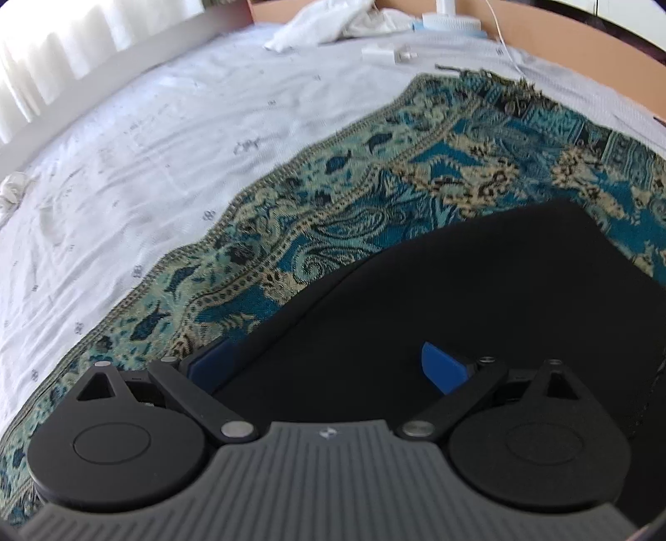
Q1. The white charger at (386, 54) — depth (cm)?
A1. 38.7 cm

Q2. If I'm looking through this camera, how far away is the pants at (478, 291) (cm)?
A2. 15.9 cm

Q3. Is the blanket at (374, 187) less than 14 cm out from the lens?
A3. nope

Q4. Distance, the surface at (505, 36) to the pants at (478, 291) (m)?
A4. 0.634 m

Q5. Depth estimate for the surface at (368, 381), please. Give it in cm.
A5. 14.9 cm

